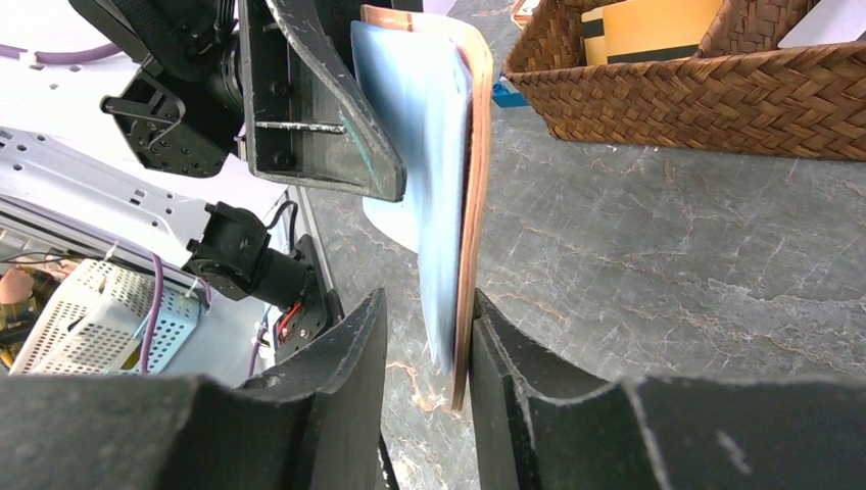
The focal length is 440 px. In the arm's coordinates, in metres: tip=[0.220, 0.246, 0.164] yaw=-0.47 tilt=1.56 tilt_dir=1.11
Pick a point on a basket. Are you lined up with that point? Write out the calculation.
Basket: at (756, 99)
Going straight down, the gripper lands at: (615, 408)
Error right in the picture ≈ 0.124 m
Error up in the picture ≈ 0.108 m
Picture right, in the arm's axes = (cos(yaw), sin(yaw)) = (cos(-0.47), sin(-0.47)) = (0.892, -0.453)
Picture up, in the arm's axes = (-sin(yaw), cos(yaw)) = (0.453, 0.892)
Move = error right × picture right + error up × picture up = 0.124 × (0.892, -0.453) + 0.108 × (0.453, 0.892) = (0.160, 0.040) m
New position = tip + move = (0.220, 0.246) + (0.160, 0.040) = (0.380, 0.286) m
Distance to move = √(0.160² + 0.040²) = 0.165 m
Lined up (within 0.02 m)? 0.165 ≥ 0.02, so no
